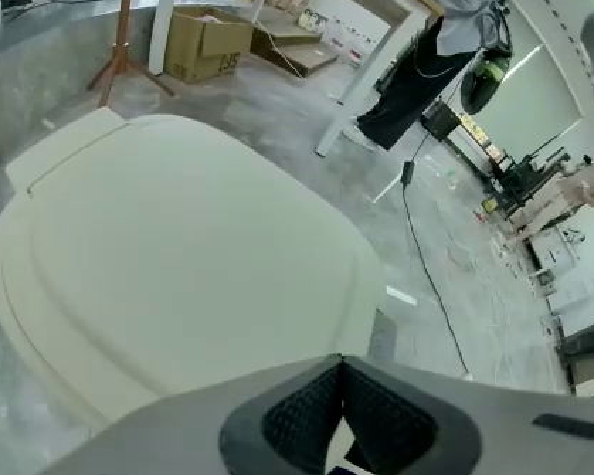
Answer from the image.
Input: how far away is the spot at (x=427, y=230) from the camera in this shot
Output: roughly 106.8 cm
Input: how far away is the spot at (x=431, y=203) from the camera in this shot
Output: roughly 128.3 cm
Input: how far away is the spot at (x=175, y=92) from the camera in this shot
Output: roughly 82.3 cm
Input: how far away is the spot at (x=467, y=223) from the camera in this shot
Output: roughly 143.9 cm
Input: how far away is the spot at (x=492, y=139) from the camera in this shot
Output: roughly 271.1 cm
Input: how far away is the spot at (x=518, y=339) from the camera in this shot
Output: roughly 95.3 cm
